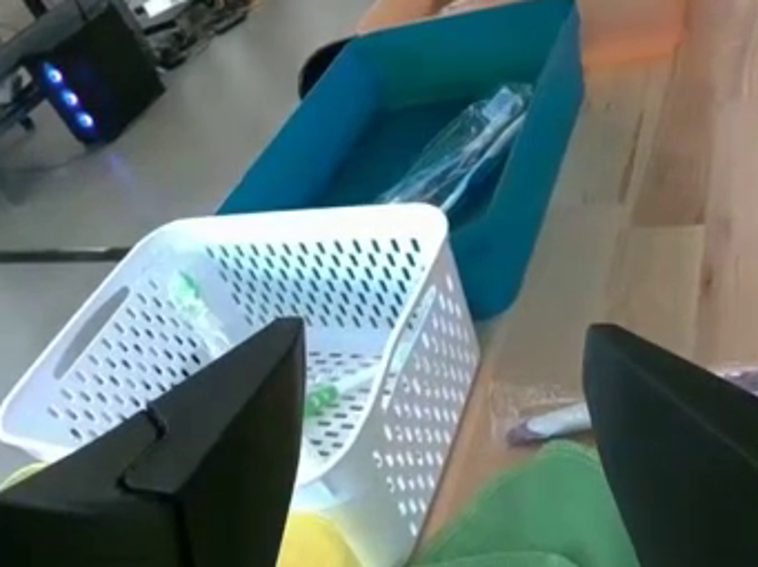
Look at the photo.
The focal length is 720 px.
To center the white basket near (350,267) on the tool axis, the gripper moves 32 mm left and 85 mm down.
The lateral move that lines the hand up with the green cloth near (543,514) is 49 mm right.
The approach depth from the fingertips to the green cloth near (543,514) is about 132 mm.
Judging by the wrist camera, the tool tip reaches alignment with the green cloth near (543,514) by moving down.
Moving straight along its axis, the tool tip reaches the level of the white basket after 247 mm.
